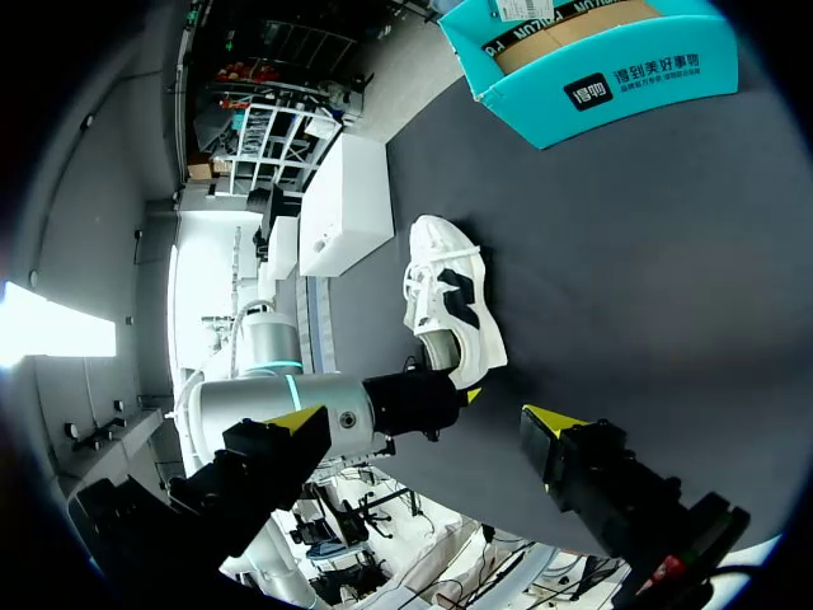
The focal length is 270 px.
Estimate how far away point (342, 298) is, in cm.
89.4
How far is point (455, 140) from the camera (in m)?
0.463
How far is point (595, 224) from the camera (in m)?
0.286
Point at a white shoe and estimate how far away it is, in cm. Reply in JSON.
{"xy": [445, 278], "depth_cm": 39.4}
